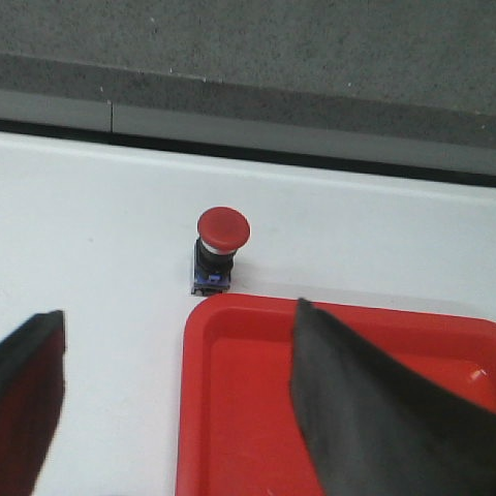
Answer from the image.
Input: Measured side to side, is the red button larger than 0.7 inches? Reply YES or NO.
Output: YES
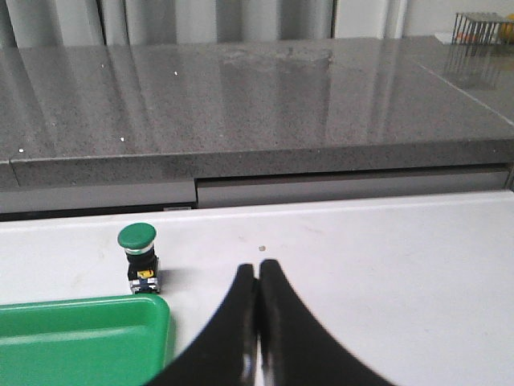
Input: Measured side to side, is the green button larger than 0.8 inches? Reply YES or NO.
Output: YES
